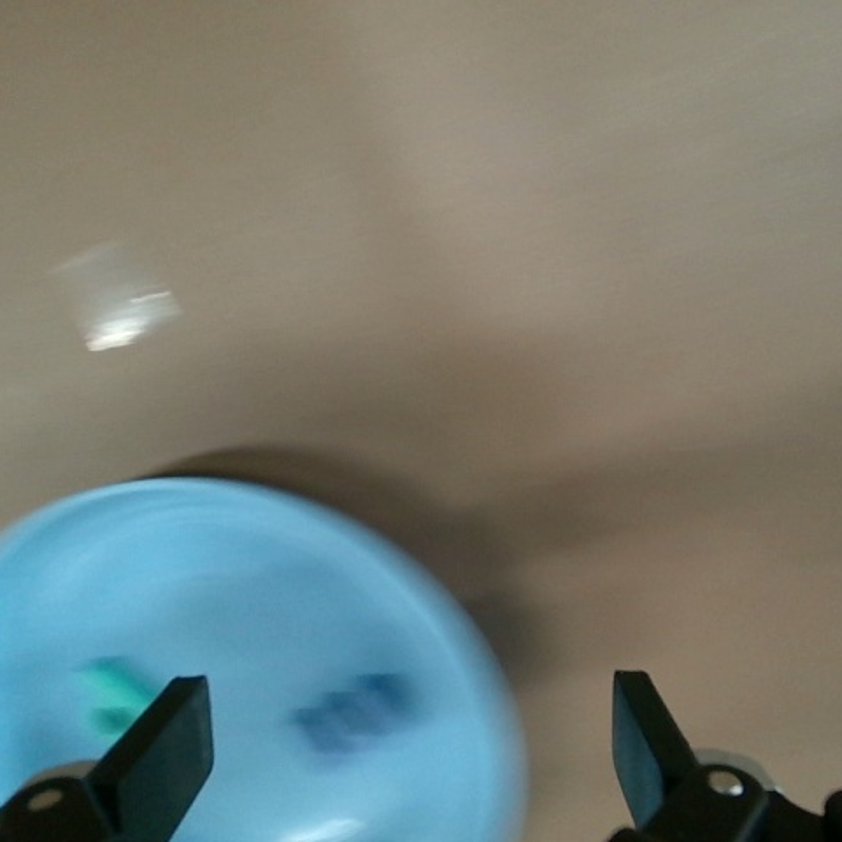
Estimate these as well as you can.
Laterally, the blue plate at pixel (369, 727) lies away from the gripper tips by 21 mm to the left.
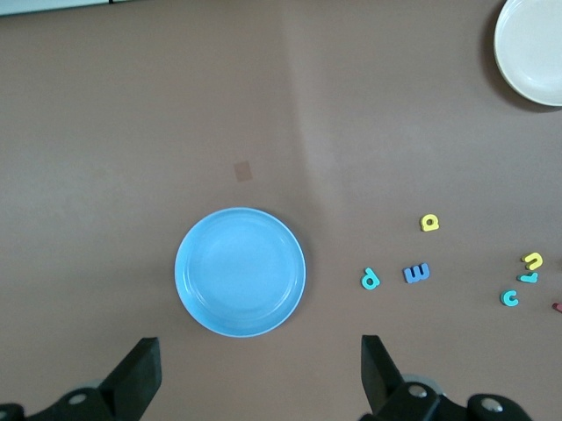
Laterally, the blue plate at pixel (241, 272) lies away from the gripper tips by 57 mm to the left.
